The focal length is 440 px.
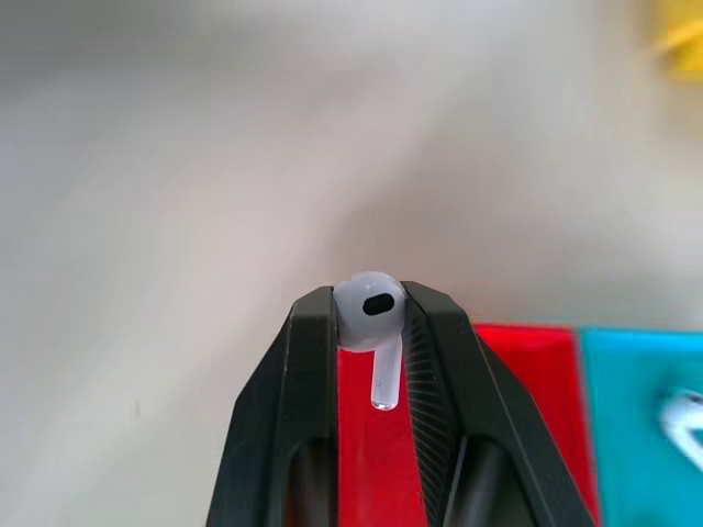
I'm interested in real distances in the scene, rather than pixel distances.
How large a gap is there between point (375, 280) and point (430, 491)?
0.04 meters

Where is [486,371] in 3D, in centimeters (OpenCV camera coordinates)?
(2.1, 1.7, 6.6)

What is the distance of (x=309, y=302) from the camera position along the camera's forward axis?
0.282 ft

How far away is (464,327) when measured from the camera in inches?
2.89

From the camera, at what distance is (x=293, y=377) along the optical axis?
0.07 metres

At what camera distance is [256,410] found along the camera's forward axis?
6.4cm

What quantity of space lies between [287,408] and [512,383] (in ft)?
0.11

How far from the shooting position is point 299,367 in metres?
0.07

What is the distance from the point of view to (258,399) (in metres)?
0.07

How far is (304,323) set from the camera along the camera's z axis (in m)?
0.08

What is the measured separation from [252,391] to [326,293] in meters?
0.03

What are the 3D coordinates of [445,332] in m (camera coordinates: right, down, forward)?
(0.017, 0.011, 0.072)

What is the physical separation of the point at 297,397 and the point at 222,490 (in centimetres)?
1.5

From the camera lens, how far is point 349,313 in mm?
93
